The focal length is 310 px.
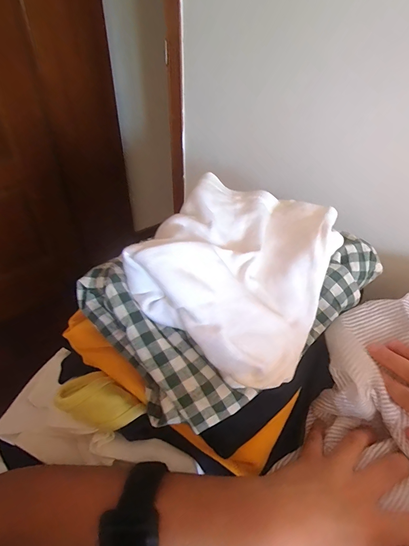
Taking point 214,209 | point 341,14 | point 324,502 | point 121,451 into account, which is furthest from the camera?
point 341,14

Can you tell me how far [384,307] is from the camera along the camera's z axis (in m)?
0.28

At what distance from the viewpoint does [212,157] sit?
58.0 centimetres

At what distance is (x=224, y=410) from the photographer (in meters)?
0.22

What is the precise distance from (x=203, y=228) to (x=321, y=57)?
1.531 ft

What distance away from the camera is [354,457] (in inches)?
8.95

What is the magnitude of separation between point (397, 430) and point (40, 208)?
4.623 ft

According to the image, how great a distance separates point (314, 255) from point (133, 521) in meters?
0.22

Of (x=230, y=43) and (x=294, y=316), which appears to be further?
(x=230, y=43)

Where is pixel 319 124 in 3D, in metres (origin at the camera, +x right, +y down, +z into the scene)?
(0.221, -0.284, 0.593)

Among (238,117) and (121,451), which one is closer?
(121,451)

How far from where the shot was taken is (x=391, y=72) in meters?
0.53

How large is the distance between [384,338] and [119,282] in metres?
0.23

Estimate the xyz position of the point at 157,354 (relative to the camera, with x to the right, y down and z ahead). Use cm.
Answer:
(-3.2, 5.6, 21.2)

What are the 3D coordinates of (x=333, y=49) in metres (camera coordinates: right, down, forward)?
(0.217, -0.374, 0.519)

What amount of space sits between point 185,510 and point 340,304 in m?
0.19

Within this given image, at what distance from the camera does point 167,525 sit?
0.19 metres

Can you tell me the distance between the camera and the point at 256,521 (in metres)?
0.19

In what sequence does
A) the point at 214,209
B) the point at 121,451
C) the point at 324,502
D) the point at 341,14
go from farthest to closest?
the point at 341,14 → the point at 214,209 → the point at 121,451 → the point at 324,502

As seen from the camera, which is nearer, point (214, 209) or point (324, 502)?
point (324, 502)

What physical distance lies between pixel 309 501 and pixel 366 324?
0.15 metres

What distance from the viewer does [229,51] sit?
19.83 inches

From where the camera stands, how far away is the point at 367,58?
0.53 metres
